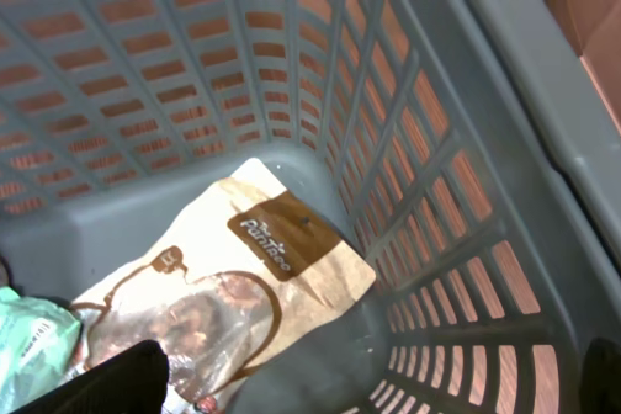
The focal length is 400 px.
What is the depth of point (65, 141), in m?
0.256
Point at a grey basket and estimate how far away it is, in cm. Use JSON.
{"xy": [417, 110], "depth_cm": 15.5}
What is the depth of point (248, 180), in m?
0.336
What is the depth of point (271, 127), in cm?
31.8
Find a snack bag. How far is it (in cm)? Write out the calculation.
Pixel: (249, 275)
Opposite edges: (155, 245), (258, 367)
Apparent size = √((258 − 155)² + (367 − 245)²) = 160 px
True size ≈ 12.2 cm
Depth = focal length × true size ÷ apparent size = 400 × 12.2 ÷ 160 = 30.5 cm
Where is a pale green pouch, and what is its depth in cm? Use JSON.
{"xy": [22, 328], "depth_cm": 26.8}
